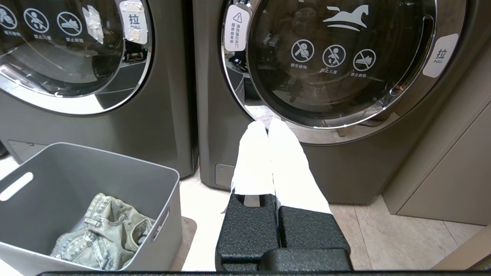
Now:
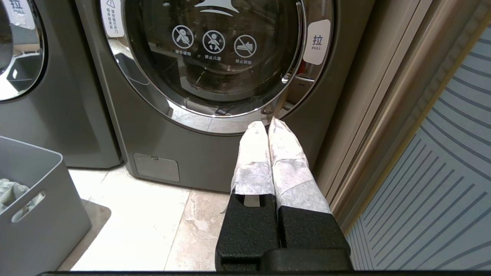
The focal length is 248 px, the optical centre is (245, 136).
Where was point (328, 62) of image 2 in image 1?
[443, 75]
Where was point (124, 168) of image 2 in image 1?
[195, 177]
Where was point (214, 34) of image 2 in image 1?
[336, 48]
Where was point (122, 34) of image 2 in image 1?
[243, 48]
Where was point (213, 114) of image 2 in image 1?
[313, 125]
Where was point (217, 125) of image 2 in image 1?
[316, 137]
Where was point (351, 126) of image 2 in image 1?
[449, 136]
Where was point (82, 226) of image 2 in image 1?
[179, 240]
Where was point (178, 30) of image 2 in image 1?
[300, 44]
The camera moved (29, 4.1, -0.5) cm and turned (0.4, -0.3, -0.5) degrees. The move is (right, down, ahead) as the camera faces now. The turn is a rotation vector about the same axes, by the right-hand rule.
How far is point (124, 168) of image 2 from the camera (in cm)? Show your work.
In image 1: (195, 177)
Lens distortion: small
With the camera's turn undone = (195, 177) rotated by (-0.4, 0.3, 0.5) degrees = (196, 178)
Disparity in x = 196 - 124 = 72 px
Pixels from centre = 196 - 245 = -49 px
Depth = (focal length · move right - pixels from centre · move ahead) / disparity = (248 · 29 - (-49) · (-0.5)) / 72 = (7192 - 24.5) / 72 = 7167.5 / 72 = 99.5 cm
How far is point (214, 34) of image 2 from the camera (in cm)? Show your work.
In image 1: (336, 48)
Lens distortion: small
With the camera's turn undone = (336, 48) rotated by (-0.4, 0.3, 0.5) degrees = (338, 51)
Disparity in x = 338 - 214 = 124 px
Pixels from centre = 338 - 245 = 93 px
Depth = (focal length · move right - pixels from centre · move ahead) / disparity = (248 · 29 - 93 · (-0.5)) / 124 = (7192 - (-46.5)) / 124 = 7238.5 / 124 = 58.4 cm
